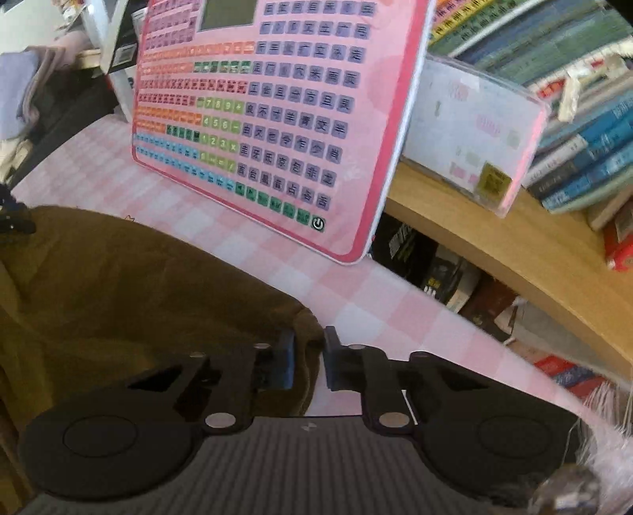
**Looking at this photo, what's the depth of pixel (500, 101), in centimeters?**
Close to 11.9 cm.

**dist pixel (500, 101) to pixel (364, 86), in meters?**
0.078 m or so.

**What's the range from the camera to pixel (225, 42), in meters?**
Somewhere near 0.174 m.

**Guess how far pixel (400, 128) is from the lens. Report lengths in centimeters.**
Looks like 14.0 cm.

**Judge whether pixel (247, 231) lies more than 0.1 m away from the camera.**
Yes.

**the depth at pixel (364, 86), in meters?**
It's roughly 0.139 m from the lens.

